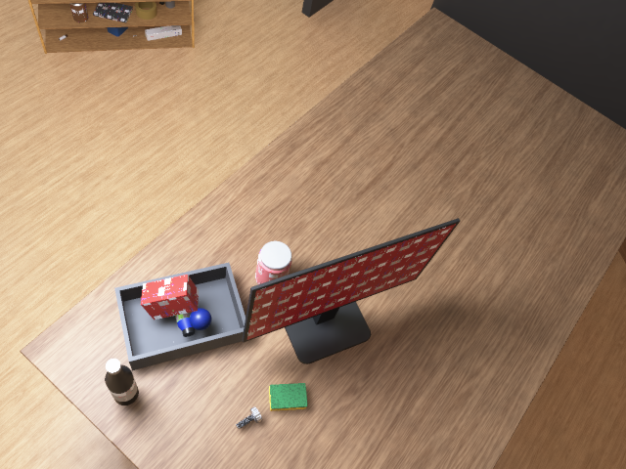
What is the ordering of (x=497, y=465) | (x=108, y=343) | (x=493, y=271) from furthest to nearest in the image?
(x=497, y=465)
(x=493, y=271)
(x=108, y=343)

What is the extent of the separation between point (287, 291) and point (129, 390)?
444mm

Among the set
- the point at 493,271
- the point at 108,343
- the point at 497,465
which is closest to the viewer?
the point at 108,343

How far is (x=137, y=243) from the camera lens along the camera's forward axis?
2.460 metres

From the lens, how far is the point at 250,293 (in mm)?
1119

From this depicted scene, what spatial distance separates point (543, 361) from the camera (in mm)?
1610

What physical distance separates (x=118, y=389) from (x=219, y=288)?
0.405 meters

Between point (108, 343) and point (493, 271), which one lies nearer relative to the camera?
point (108, 343)

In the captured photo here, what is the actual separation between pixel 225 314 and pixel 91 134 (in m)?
1.614

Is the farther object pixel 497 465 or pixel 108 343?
pixel 497 465

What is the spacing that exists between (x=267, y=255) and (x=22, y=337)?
1288 millimetres

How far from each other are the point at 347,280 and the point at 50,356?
76.5 centimetres

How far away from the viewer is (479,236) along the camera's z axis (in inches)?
70.48

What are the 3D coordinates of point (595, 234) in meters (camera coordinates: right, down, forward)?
(0.933, -0.001, 1.874)

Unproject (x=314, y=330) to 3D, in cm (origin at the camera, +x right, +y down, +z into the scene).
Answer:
(0.3, 26.2, 152.9)

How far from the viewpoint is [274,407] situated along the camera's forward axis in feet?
4.562

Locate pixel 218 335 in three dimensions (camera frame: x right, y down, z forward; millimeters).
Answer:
(-238, 255, 1411)

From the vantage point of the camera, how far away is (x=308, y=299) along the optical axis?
129.0 cm

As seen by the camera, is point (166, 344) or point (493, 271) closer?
point (166, 344)

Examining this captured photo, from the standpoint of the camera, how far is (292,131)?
1880 millimetres

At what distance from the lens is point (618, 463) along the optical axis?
2329 millimetres

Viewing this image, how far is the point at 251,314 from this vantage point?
121.4cm

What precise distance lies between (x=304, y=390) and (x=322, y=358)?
0.108m
